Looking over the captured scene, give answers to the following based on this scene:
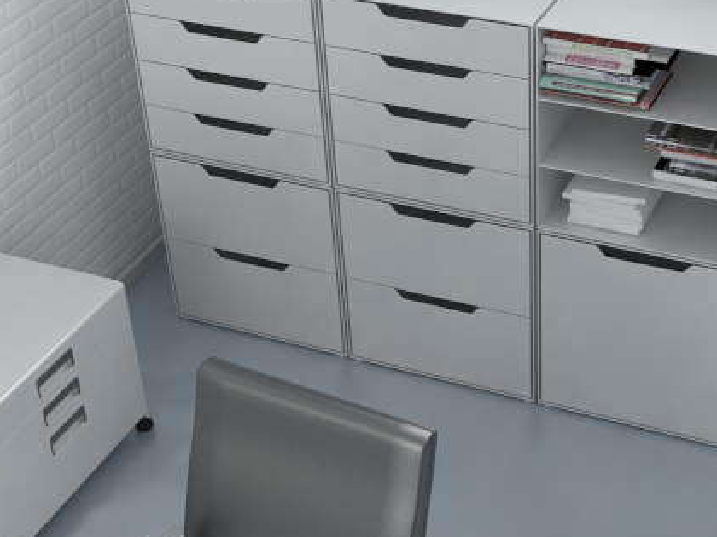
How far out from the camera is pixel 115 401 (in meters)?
4.00

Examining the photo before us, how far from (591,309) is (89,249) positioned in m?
1.57

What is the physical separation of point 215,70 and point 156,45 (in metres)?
0.18

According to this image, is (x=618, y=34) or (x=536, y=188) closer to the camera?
(x=618, y=34)

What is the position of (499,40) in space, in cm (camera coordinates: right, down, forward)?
(33, -54, 357)

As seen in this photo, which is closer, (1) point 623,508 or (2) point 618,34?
(2) point 618,34

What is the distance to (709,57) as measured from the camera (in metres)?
3.73

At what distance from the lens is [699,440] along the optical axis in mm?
3959

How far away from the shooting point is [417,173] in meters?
3.90

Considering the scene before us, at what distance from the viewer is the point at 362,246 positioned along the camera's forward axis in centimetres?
412

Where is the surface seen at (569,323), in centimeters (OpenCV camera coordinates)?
(55, 14, 394)

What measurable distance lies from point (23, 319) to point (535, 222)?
1.29 m

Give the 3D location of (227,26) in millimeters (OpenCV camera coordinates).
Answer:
(-332, -623, 3916)

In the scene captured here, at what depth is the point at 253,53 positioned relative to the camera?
3.93 m

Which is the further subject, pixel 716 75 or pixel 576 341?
pixel 576 341

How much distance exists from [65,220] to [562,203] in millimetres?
1471

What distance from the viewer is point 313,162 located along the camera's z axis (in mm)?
4036

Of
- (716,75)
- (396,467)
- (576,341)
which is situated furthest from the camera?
(576,341)

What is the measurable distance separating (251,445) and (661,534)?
1.33 m

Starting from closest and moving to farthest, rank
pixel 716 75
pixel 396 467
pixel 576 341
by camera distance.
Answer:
pixel 396 467 → pixel 716 75 → pixel 576 341

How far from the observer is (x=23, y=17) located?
4.08 m

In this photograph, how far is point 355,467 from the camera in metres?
2.71

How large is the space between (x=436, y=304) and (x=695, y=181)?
1.17m
